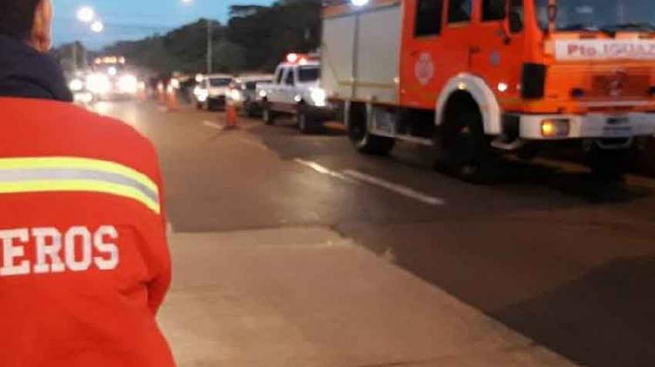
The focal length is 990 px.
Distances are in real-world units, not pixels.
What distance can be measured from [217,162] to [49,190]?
15633 millimetres

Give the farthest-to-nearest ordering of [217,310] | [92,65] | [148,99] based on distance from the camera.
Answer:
[92,65] → [148,99] → [217,310]

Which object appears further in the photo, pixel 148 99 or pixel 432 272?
pixel 148 99

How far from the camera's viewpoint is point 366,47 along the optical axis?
59.0ft

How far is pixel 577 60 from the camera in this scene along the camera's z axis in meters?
12.5

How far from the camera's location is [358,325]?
21.7ft

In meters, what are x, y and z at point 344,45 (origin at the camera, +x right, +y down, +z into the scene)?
(0.33, -2.68, 19.22)

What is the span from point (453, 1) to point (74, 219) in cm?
1335

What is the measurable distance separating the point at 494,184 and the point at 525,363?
8.28 meters

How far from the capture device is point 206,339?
623 cm

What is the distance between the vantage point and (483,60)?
13.4 meters

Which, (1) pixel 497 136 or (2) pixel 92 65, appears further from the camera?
(2) pixel 92 65

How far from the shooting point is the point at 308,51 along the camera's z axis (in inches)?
2172

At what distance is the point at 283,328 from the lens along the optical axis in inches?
256

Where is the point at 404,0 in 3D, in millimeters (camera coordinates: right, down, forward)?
(1264, -2991, 16219)

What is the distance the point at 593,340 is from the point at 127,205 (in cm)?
511

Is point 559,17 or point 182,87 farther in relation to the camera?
point 182,87

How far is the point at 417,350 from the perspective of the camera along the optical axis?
6031mm

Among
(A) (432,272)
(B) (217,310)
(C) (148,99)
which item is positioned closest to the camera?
(B) (217,310)

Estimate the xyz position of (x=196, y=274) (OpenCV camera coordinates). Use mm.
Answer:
(-1070, 743, 8078)

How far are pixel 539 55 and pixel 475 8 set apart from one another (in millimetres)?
1750

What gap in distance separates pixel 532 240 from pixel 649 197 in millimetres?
3864

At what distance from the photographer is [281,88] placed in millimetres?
27422
